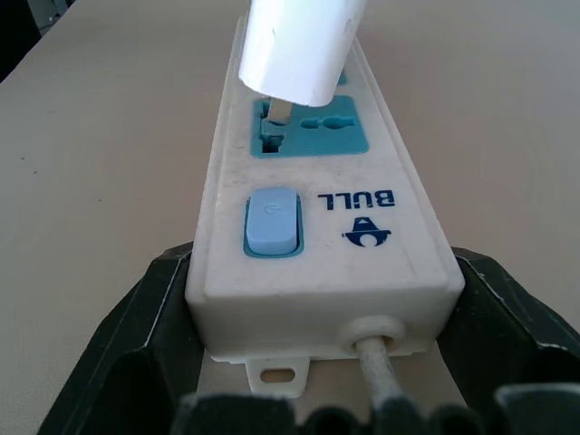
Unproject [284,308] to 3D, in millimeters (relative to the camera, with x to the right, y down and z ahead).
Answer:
(0, 18, 71)

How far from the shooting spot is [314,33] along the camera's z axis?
73 mm

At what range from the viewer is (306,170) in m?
0.09

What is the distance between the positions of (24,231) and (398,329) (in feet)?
0.44

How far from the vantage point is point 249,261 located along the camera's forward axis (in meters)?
0.07

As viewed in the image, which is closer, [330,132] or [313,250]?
[313,250]

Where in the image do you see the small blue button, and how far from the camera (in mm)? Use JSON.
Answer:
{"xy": [273, 221], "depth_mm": 76}

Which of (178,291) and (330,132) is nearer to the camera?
(178,291)

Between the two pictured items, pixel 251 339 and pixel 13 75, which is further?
pixel 13 75

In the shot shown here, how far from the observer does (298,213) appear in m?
0.08

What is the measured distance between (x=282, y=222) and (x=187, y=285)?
0.02 metres

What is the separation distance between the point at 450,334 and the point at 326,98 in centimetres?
6.3

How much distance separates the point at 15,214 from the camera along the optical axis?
0.14m

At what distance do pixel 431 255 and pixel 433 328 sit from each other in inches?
0.68

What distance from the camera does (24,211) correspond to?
137mm

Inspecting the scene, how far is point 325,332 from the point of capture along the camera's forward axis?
0.08 meters

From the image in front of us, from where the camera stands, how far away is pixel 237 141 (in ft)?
0.34

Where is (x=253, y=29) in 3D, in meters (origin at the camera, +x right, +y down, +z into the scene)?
(-0.007, -0.042, 0.078)

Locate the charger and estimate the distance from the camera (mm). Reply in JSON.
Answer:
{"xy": [299, 45], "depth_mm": 75}
